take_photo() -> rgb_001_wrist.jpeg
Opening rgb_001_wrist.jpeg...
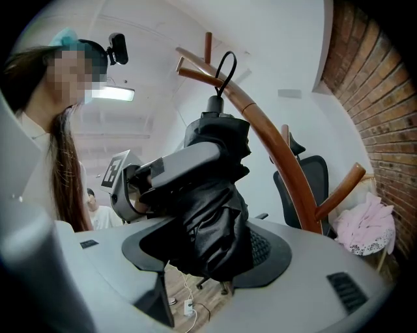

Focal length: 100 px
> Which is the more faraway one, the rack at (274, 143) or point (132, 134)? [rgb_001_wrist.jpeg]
Point (132, 134).
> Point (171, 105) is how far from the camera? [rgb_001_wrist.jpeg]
1.831 m.
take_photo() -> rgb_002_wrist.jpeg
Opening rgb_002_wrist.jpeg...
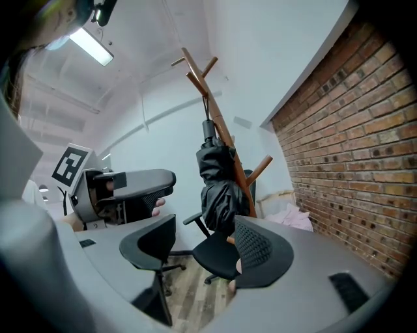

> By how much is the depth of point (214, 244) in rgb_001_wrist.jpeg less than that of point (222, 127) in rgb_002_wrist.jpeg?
0.187 m.
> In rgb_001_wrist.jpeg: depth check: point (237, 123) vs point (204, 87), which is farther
Point (204, 87).
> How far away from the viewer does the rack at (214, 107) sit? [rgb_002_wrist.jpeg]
0.259 m.
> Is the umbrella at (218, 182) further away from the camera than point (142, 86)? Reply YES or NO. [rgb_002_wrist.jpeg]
NO.
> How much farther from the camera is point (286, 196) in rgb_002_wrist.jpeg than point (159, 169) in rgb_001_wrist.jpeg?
0.704 m.
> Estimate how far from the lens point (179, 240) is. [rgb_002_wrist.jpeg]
1.106 m.
